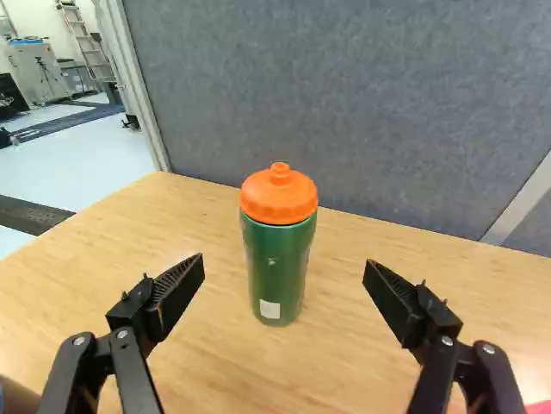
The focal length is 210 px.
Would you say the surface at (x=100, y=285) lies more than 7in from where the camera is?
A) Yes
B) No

A

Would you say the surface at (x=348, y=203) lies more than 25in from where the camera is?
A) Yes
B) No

B

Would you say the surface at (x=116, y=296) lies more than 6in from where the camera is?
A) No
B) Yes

B

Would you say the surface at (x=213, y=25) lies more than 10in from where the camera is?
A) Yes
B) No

A

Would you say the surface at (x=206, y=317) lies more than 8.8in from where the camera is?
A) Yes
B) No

A

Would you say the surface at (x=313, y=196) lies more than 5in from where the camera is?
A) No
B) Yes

B

